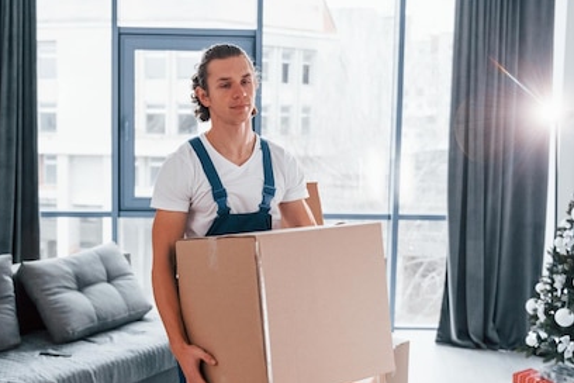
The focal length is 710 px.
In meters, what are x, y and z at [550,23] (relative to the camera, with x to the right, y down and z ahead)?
(1.69, -1.08, 4.77)

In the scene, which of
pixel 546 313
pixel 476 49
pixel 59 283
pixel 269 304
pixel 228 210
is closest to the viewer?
pixel 269 304

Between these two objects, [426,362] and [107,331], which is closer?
[107,331]

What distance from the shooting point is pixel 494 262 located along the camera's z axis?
4.83m

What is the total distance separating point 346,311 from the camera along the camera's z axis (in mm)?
1573

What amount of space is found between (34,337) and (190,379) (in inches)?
79.3

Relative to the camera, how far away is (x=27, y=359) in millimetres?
2998

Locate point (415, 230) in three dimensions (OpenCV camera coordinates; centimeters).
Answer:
(91, 28, 517)

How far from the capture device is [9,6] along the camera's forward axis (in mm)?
4613

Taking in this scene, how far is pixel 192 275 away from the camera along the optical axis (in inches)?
62.0

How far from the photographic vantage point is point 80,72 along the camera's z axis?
16.3 feet

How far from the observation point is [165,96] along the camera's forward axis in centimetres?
498

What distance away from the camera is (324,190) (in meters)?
5.17

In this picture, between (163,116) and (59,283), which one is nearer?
(59,283)

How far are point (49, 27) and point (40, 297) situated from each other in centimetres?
237

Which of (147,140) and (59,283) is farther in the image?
(147,140)

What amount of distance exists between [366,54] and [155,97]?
4.95ft

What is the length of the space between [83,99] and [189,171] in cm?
346

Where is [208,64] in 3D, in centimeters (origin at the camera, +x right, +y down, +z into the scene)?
(-20, -33, 183)

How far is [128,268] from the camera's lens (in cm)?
386

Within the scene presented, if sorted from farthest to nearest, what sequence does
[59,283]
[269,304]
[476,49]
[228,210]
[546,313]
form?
[476,49], [546,313], [59,283], [228,210], [269,304]

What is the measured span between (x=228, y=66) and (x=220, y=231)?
1.37 ft

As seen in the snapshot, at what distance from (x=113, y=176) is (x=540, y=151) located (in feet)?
9.48
